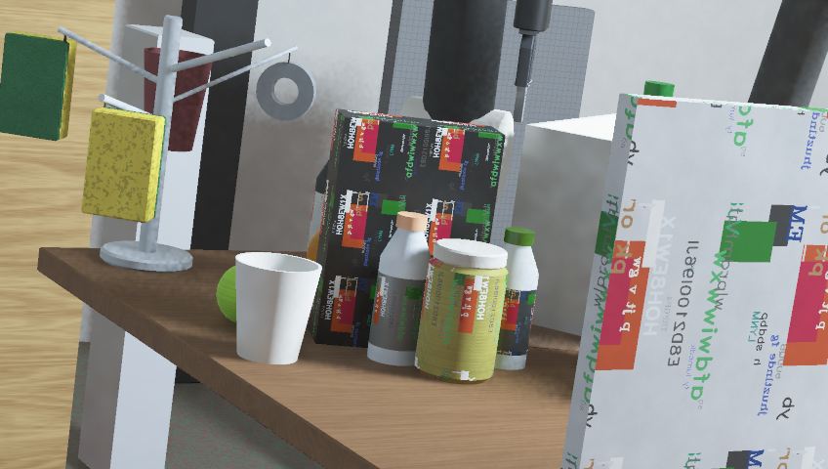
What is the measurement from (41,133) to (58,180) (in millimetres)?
1397

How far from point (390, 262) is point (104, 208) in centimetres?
35.0

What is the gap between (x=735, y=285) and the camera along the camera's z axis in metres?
1.30

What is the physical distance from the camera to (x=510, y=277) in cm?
186.6

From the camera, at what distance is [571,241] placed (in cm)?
206.9

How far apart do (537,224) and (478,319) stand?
0.32m

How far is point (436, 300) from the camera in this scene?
1792mm

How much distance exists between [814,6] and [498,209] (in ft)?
6.88

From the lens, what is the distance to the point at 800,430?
1366mm

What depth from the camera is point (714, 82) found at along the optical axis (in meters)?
5.48

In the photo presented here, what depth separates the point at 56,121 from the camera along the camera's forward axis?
2130 millimetres

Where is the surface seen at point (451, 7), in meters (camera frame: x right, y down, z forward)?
(0.040, -0.245, 2.014)

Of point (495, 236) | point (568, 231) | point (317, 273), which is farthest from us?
point (495, 236)

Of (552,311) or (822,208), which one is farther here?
(552,311)

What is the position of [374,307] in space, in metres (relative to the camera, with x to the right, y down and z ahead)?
(-0.039, 0.072, 1.847)

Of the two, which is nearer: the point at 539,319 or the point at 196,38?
the point at 539,319

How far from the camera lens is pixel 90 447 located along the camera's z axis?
12.811 ft

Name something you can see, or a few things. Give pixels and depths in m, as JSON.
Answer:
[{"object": "cup", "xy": [273, 305], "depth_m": 1.760}]
